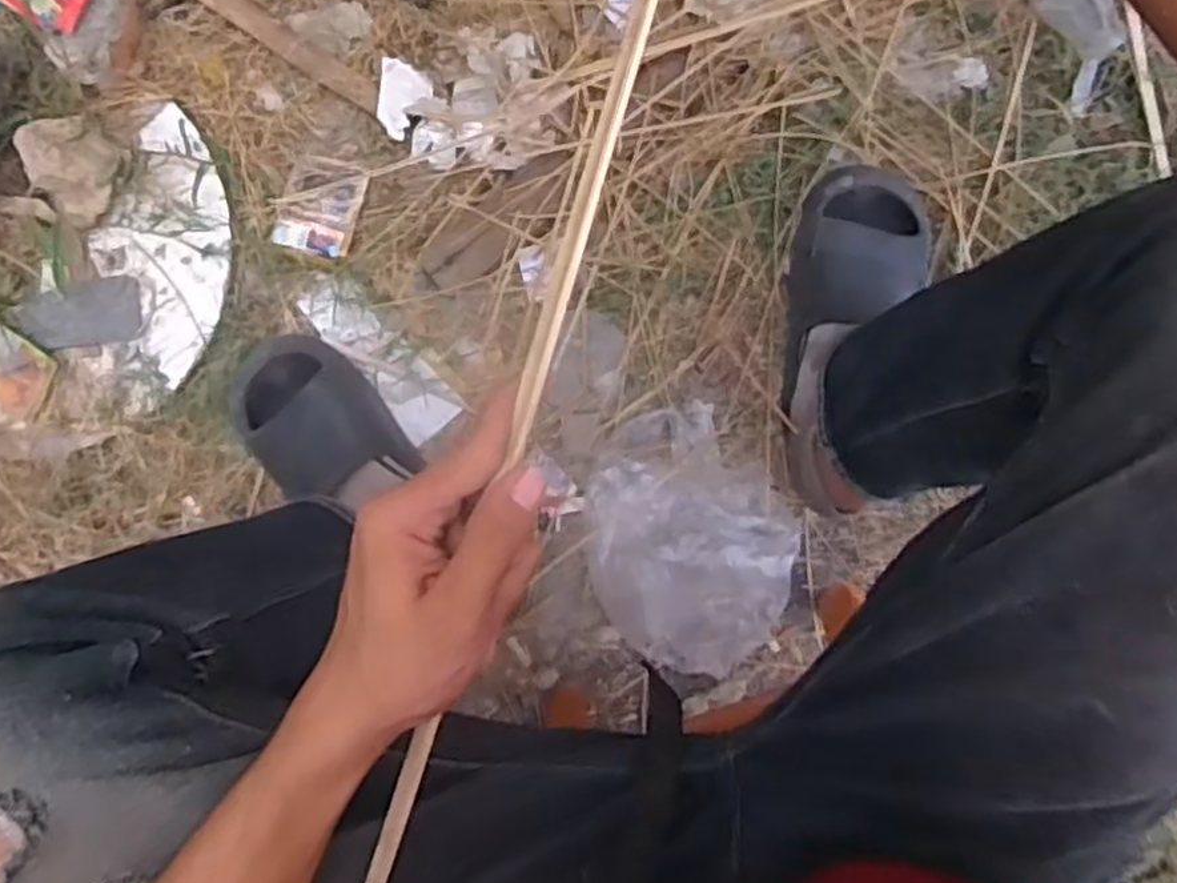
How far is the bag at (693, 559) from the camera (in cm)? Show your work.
Endpoints: (699, 401), (699, 681)
True span: about 25.5 cm
Span in the image = 681 - 401 = 280 px
Focal length: about 880 px
Depth = focal length * true span / span in the image = 880 * 25.5 / 280 = 80.1 cm
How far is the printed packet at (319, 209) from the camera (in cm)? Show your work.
Endpoints: (331, 162), (304, 255)
True span: about 9.2 cm
Span in the image = sqrt((331 - 304)^2 + (255 - 162)^2) = 97 px
Depth = focal length * true span / span in the image = 880 * 9.2 / 97 = 83.5 cm
